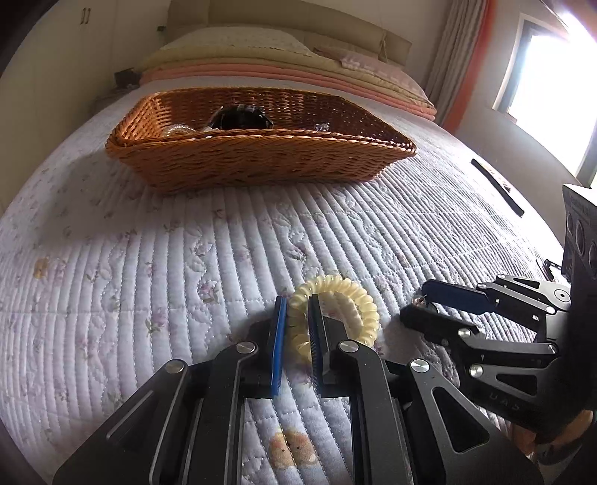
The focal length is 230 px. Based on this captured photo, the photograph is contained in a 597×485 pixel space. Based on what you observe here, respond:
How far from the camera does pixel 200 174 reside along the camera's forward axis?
158 mm

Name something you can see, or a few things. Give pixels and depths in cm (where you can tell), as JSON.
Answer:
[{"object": "cream spiral hair tie", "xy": [349, 309]}, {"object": "quilt", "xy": [149, 261], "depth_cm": 12.4}, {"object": "wicker basket", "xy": [261, 157], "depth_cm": 15.9}, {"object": "black strip", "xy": [496, 186]}]

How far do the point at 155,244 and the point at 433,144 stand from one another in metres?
0.744

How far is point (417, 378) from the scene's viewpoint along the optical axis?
6.0 cm

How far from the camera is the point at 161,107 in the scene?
208 mm

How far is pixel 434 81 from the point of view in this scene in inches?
58.54

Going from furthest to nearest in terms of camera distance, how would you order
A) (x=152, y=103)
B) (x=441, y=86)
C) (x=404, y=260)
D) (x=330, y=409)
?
(x=441, y=86)
(x=152, y=103)
(x=404, y=260)
(x=330, y=409)

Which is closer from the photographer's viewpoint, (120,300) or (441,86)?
(120,300)

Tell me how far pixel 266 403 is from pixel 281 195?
158mm

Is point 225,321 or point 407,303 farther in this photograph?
point 407,303

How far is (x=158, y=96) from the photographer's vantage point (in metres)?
0.195

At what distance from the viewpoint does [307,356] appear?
106mm

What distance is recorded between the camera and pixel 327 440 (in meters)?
0.079

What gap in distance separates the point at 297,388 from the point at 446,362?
0.335 ft

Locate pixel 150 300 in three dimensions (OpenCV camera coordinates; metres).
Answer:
(-0.084, 0.031, 0.109)

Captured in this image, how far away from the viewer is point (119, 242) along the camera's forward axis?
126mm

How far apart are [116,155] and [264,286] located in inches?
5.09

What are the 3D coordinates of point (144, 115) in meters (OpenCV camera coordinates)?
(-0.158, -0.135, 0.168)
